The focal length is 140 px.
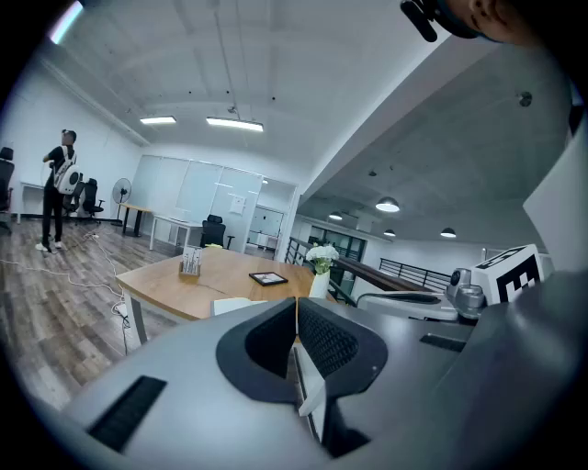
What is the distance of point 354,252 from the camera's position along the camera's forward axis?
5753 mm

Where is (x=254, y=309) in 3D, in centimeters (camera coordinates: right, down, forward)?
(-2.6, 5.1, 8.4)

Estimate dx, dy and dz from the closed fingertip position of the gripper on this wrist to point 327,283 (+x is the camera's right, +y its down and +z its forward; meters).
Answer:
(0.134, 0.166, 0.462)

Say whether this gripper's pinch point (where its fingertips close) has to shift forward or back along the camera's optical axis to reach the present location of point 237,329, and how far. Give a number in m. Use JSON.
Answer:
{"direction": "back", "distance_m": 0.051}

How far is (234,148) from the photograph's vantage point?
11.261 feet

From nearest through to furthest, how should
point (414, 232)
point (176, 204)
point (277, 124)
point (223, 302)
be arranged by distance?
1. point (223, 302)
2. point (277, 124)
3. point (176, 204)
4. point (414, 232)

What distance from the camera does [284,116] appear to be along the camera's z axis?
2498 millimetres

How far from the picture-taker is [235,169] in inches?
136.81

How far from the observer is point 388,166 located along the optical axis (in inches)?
115.36

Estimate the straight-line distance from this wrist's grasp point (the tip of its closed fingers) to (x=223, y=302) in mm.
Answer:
494

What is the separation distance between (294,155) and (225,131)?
202.3 centimetres

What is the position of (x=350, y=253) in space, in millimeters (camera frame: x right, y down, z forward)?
(2412, 913, 5717)

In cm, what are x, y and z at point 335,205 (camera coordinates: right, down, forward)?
(172.8, -116.2, 563.4)

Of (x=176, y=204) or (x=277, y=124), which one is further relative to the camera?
(x=176, y=204)

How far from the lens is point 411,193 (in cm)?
340.9

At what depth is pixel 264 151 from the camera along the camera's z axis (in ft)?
11.698

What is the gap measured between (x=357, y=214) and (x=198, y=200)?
576.3 cm

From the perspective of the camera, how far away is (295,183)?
3748 mm

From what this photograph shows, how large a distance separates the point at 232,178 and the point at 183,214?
1.683m

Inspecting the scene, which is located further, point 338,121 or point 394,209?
point 394,209

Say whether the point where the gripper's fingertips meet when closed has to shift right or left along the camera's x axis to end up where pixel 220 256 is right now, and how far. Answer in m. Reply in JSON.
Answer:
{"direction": "left", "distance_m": 0.602}

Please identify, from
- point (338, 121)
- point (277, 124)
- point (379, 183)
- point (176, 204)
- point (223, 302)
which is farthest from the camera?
point (379, 183)

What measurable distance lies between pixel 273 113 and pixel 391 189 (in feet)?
12.823

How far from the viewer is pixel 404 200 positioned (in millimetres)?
3837

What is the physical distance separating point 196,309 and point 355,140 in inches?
73.95

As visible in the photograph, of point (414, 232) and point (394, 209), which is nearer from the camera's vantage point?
point (394, 209)

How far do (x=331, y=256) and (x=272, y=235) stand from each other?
4.052m
